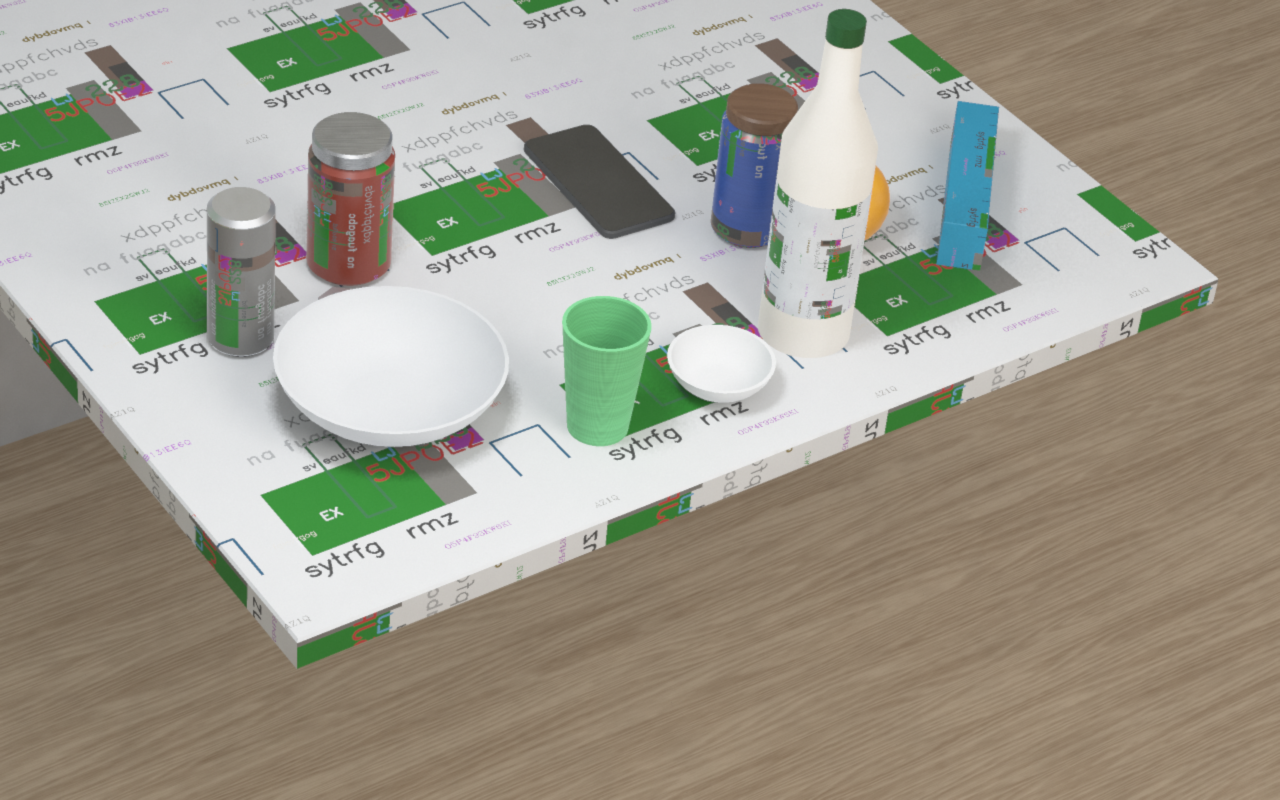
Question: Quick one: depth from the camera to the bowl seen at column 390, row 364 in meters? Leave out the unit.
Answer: 2.62

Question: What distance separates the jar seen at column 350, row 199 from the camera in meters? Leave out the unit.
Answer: 2.64

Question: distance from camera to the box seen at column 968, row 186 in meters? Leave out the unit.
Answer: 2.80

